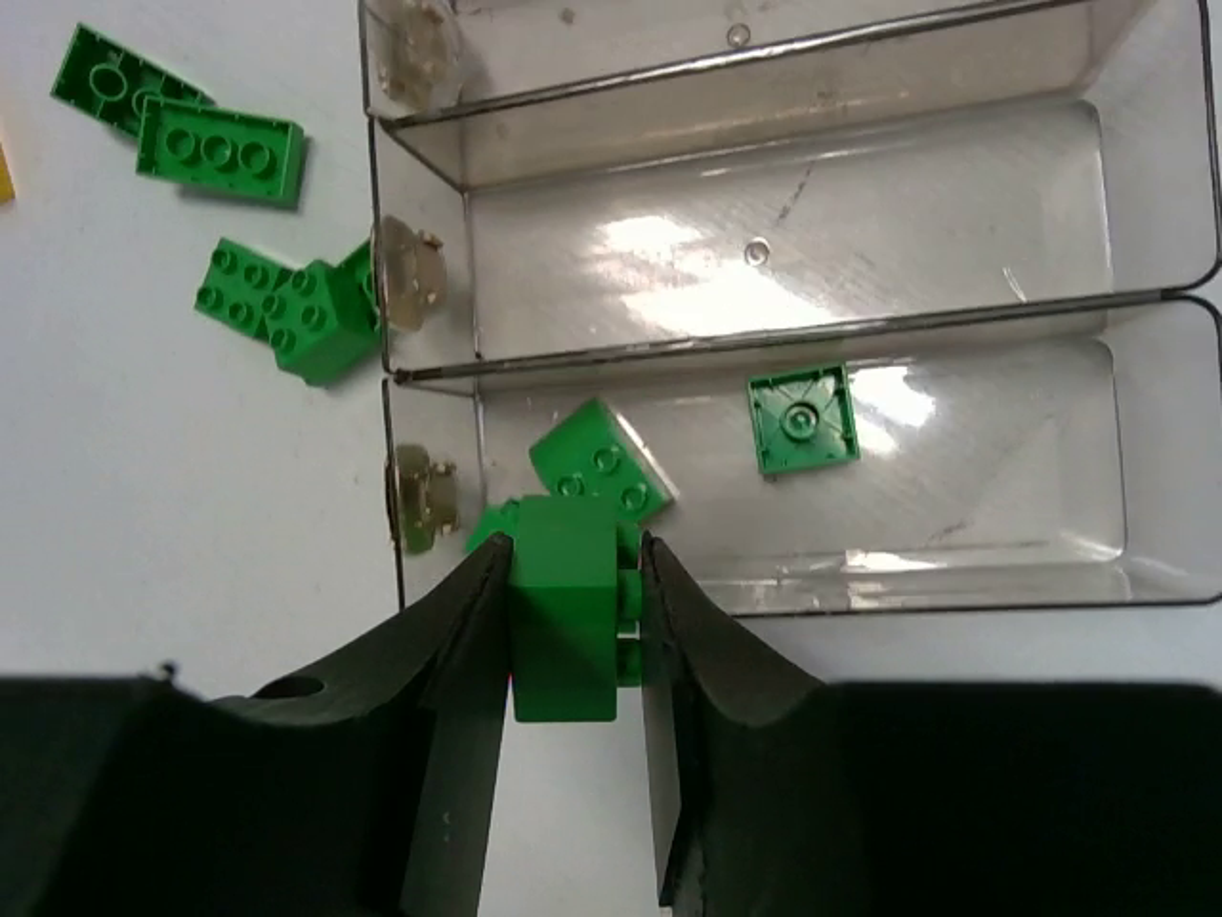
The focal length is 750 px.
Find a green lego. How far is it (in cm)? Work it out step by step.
Position in the image: (104, 81)
Opposite edges: (110, 125), (146, 60)
Apparent size = sqrt((146 - 110)**2 + (125 - 60)**2) = 74 px
Real size ~ 3.1 cm
Depth = focal length * real size / apparent size = 750 * 3.1 / 74 = 31.4 cm
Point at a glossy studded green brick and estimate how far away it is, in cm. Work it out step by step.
Position in the image: (222, 151)
Opposite edges: (140, 136), (302, 167)
Apparent size = sqrt((302 - 140)**2 + (167 - 136)**2) = 165 px
Real size ~ 6.8 cm
Depth = focal length * real size / apparent size = 750 * 6.8 / 165 = 30.9 cm
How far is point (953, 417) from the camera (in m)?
0.252
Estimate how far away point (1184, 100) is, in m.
0.195
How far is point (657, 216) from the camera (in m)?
0.275
